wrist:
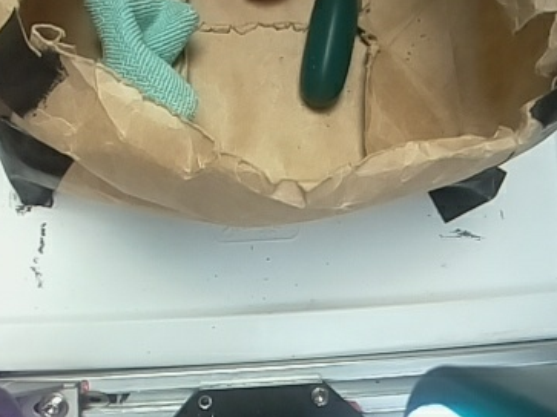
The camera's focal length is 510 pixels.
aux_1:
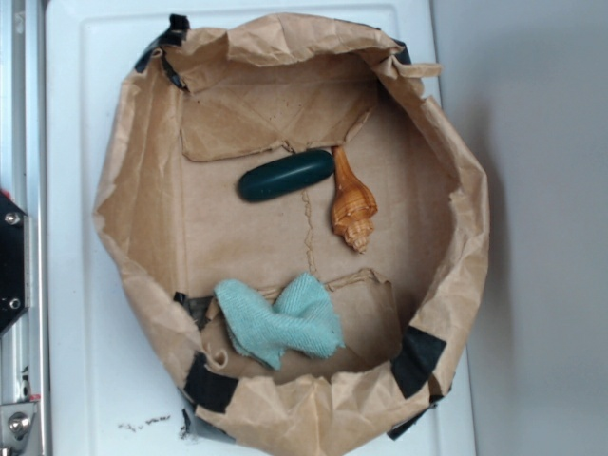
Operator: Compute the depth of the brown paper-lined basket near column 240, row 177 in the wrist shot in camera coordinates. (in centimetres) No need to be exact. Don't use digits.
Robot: Sixteen centimetres
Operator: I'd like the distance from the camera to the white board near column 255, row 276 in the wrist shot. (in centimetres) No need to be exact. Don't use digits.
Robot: Twenty-eight centimetres
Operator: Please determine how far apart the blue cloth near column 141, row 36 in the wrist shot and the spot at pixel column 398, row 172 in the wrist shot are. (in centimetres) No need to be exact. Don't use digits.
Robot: Fourteen centimetres
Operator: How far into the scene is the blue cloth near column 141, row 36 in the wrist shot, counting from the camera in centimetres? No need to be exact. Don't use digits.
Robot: Twenty-four centimetres
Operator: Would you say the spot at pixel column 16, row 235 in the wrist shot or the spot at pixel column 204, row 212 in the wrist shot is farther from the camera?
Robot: The spot at pixel column 16, row 235 in the wrist shot
